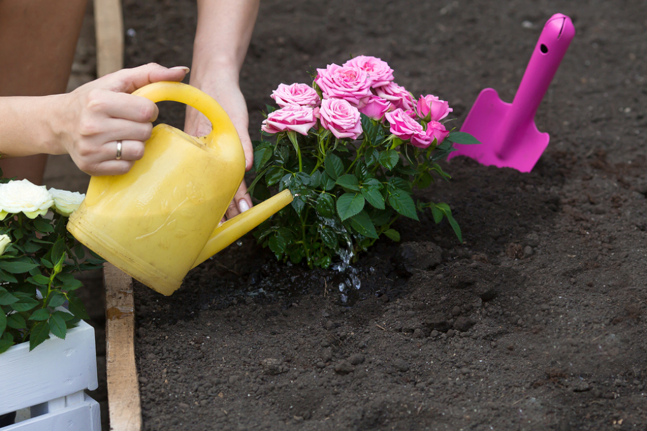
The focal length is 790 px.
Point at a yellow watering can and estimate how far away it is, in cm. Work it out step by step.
Pixel: (170, 198)
Edge pixels: (116, 264), (232, 125)
Span in the image = sqrt((232 - 116)^2 + (264 - 125)^2) = 181 px
True span: about 18.9 cm
Distance = focal length * true span / span in the image = 790 * 18.9 / 181 = 82.5 cm
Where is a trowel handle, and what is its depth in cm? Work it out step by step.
Pixel: (542, 66)
Edge pixels: (514, 126), (565, 16)
Span in the image = sqrt((565 - 514)^2 + (126 - 16)^2) = 121 px
True span: about 17.1 cm
Distance = focal length * true span / span in the image = 790 * 17.1 / 121 = 111.6 cm
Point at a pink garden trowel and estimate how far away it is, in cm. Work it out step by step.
Pixel: (519, 115)
Edge pixels: (485, 163), (568, 18)
Span in the image = sqrt((568 - 485)^2 + (163 - 18)^2) = 167 px
True span: about 25.6 cm
Distance = focal length * true span / span in the image = 790 * 25.6 / 167 = 121.1 cm
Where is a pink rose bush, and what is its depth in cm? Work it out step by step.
Pixel: (348, 160)
Edge pixels: (270, 247), (408, 92)
Span in the image = sqrt((408 - 270)^2 + (247 - 92)^2) = 208 px
True span: about 24.4 cm
Distance = focal length * true span / span in the image = 790 * 24.4 / 208 = 92.7 cm
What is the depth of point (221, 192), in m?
0.839
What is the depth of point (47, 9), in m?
1.109
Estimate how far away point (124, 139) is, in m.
0.795
